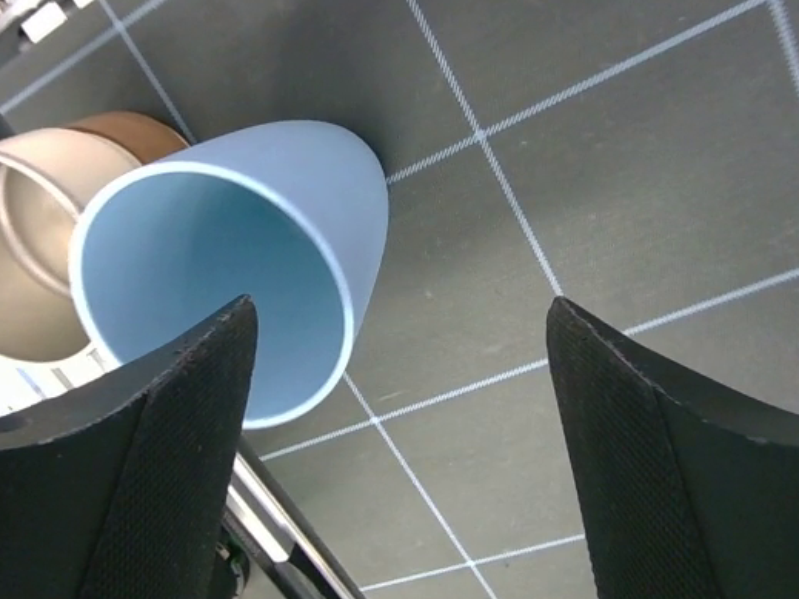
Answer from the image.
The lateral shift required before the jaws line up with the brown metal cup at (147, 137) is 10 cm to the left.
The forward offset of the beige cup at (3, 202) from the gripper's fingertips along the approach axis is 8 cm.
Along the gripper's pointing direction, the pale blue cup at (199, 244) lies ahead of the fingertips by 5 cm.
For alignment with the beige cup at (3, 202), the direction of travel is left.
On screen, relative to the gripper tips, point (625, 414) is lower.
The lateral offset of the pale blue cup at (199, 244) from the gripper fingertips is 7 cm to the left.
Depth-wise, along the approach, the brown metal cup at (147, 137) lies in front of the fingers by 10 cm.
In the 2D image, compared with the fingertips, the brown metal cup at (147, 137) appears higher.
